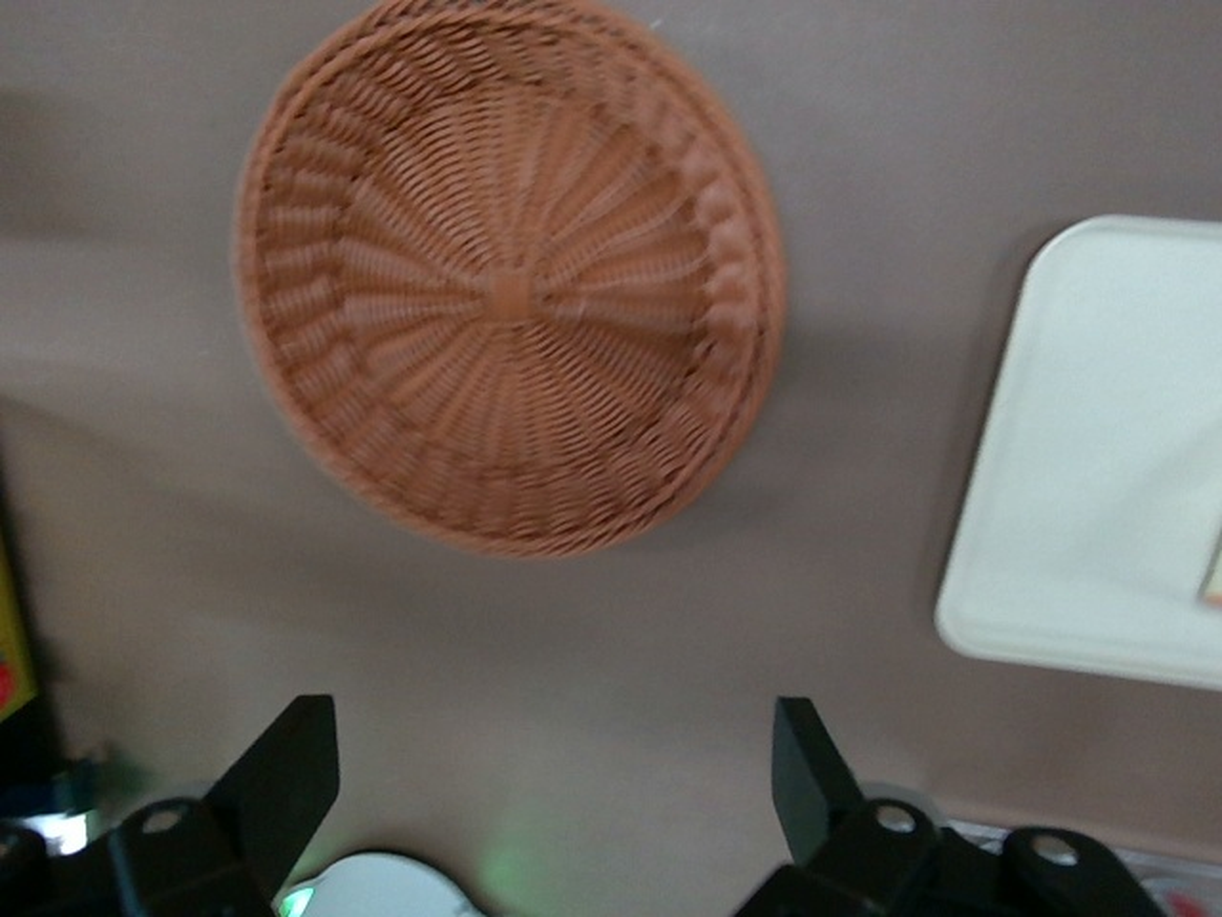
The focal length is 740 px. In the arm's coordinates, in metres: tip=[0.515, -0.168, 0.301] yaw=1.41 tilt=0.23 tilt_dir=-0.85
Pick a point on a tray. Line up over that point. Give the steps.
Tray: at (1117, 438)
Spot straight below the gripper: (665, 393)
Gap right in the image: about 0.257 m
Gap up in the image: about -0.024 m
Image right, in the arm's axes = (cos(yaw), sin(yaw)) = (cos(1.41), sin(1.41)) = (0.160, 0.987)
Image up, in the arm's axes = (-sin(yaw), cos(yaw)) = (-0.987, 0.160)
Move = gap right * image right + gap up * image up = 0.257 * (0.160, 0.987) + (-0.024) * (-0.987, 0.160) = (0.065, 0.250) m
New position = tip + move = (0.515, -0.168) + (0.065, 0.250) = (0.580, 0.082) m
Distance to move = sqrt(0.065^2 + 0.250^2) = 0.258 m
Lined up before the move (within 0.02 m)? 0.258 >= 0.02, so no
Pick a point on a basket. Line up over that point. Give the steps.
Basket: at (505, 287)
Spot straight below the gripper: (665, 393)
Gap right in the image: about -0.092 m
Gap up in the image: about 0.059 m
Image right, in the arm's axes = (cos(yaw), sin(yaw)) = (cos(1.41), sin(1.41)) = (0.160, 0.987)
Image up, in the arm's axes = (-sin(yaw), cos(yaw)) = (-0.987, 0.160)
Move = gap right * image right + gap up * image up = -0.092 * (0.160, 0.987) + 0.059 * (-0.987, 0.160) = (-0.073, -0.081) m
New position = tip + move = (0.515, -0.168) + (-0.073, -0.081) = (0.442, -0.249) m
Distance to move = sqrt((-0.073)^2 + (-0.081)^2) = 0.109 m
Lined up before the move (within 0.02 m)? 0.109 >= 0.02, so no
